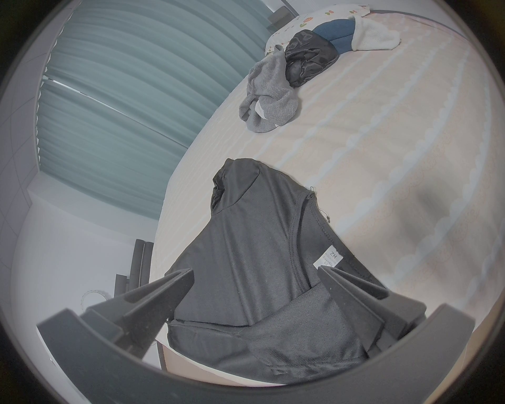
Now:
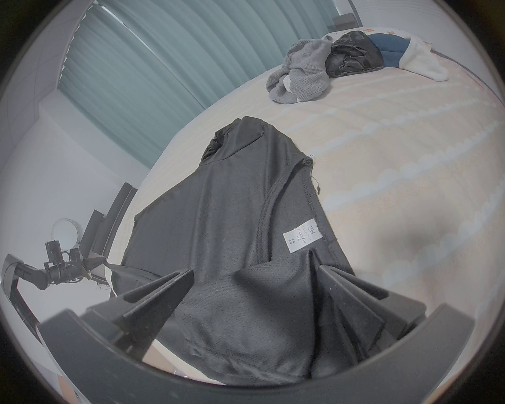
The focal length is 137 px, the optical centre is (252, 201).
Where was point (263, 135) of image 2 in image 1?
[260, 173]
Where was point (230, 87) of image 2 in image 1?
[203, 120]
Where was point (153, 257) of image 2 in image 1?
[203, 310]
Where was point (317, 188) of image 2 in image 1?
[327, 217]
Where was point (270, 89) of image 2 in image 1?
[245, 119]
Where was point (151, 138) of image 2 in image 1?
[147, 191]
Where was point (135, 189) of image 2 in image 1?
[149, 243]
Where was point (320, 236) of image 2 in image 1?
[342, 257]
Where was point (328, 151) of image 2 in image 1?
[324, 178]
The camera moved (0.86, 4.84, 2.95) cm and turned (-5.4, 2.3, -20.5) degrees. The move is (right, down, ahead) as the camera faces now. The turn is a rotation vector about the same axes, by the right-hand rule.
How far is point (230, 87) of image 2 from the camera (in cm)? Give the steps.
Same point in image 1: (203, 120)
Lens distortion: too large to triangulate
Estimated depth: about 112.4 cm
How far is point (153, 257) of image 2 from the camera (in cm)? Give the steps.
Same point in image 1: (203, 310)
Lens distortion: too large to triangulate
Estimated depth: about 22.2 cm
